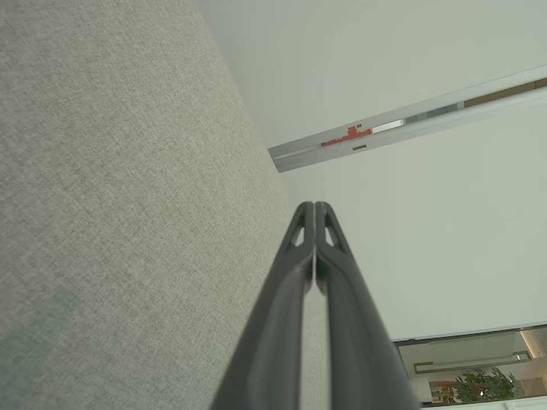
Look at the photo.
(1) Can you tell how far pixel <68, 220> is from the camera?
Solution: 150 millimeters.
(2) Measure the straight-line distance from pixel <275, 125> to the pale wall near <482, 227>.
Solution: 668 millimeters.
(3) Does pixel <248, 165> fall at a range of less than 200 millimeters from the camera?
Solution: No.
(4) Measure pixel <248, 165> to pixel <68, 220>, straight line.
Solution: 207 millimeters.
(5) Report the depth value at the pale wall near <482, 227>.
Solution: 747 millimeters.
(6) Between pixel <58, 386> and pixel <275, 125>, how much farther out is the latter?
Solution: 583 millimeters.
